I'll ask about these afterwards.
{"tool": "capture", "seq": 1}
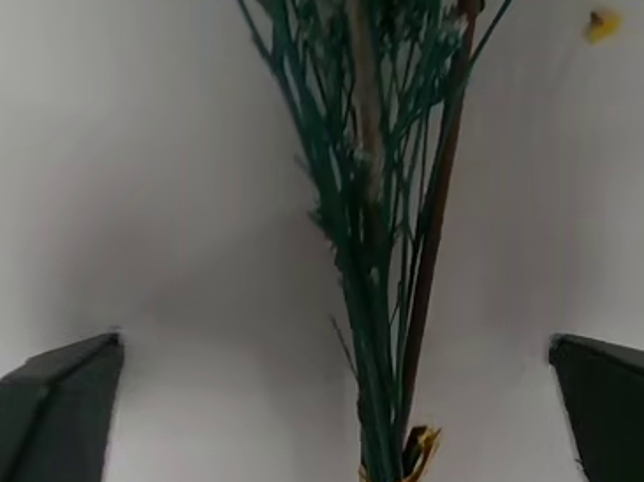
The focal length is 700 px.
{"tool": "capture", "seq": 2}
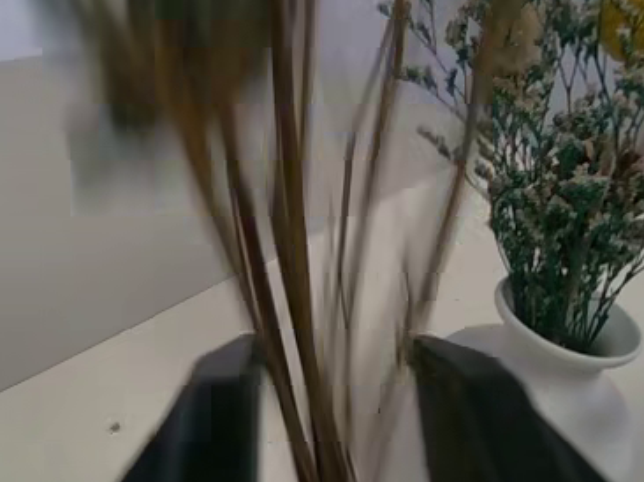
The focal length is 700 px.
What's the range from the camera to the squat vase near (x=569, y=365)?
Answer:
219 mm
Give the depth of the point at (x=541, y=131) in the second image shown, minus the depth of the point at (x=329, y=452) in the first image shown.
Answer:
71 mm
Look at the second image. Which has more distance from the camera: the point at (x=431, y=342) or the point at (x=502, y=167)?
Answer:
the point at (x=502, y=167)
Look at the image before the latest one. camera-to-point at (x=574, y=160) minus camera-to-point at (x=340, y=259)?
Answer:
24 mm
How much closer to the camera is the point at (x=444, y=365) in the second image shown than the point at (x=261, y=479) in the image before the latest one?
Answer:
31 mm
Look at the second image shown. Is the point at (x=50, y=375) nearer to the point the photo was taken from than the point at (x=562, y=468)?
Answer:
no
